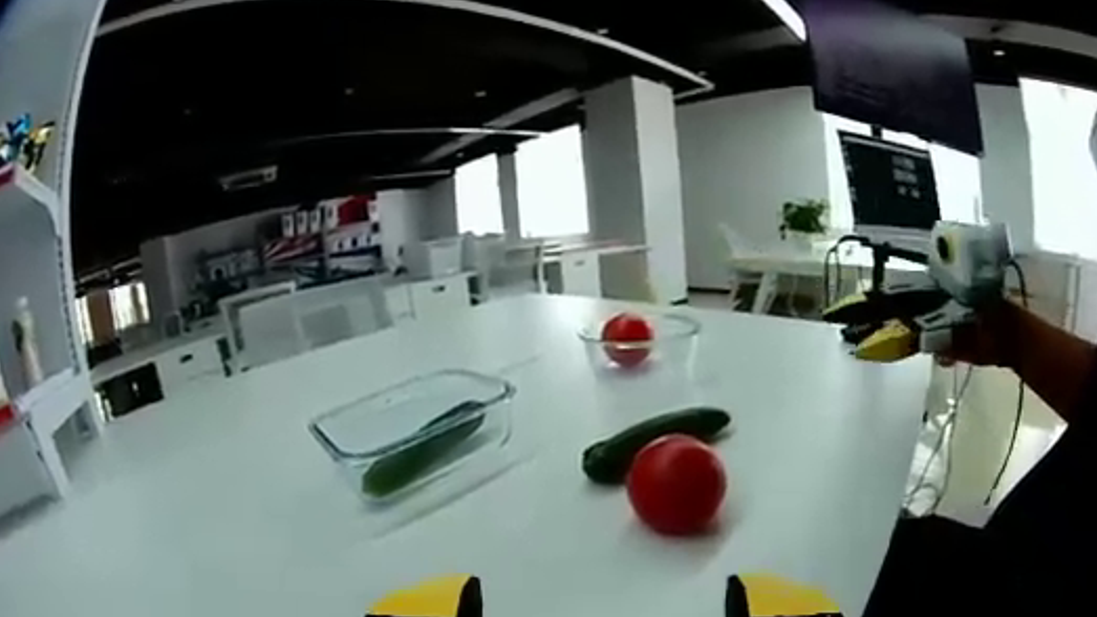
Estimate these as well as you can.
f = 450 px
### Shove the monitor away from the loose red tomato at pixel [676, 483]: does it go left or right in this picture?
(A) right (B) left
A

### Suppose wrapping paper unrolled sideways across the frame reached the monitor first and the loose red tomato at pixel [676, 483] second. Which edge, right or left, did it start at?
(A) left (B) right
B

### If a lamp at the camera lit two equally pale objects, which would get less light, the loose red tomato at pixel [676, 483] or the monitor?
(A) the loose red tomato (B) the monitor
B

